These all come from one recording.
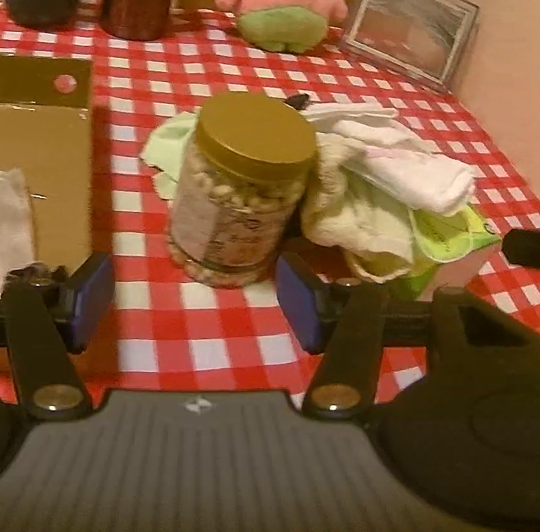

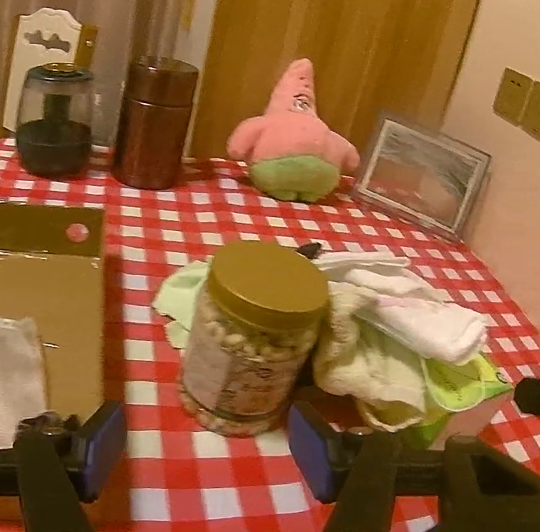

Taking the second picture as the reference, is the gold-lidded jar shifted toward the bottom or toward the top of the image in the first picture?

toward the top

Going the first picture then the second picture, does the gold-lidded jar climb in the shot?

no

